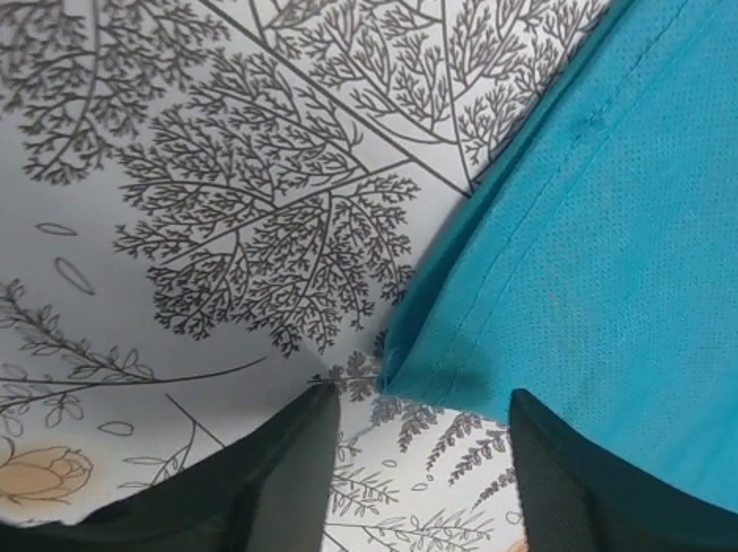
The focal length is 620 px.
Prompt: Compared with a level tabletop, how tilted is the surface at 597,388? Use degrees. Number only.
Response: 3

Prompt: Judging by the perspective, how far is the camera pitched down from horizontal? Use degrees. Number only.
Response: 55

